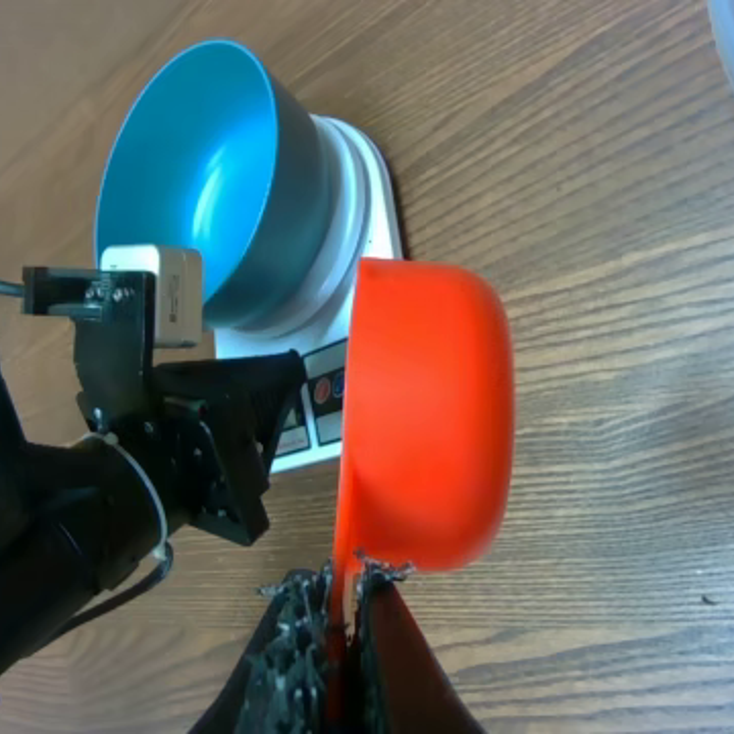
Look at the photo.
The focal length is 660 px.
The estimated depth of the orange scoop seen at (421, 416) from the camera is 4 inches.
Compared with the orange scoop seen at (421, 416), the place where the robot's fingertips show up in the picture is lower.
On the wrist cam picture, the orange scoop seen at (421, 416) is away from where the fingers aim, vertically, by 1 inch up.
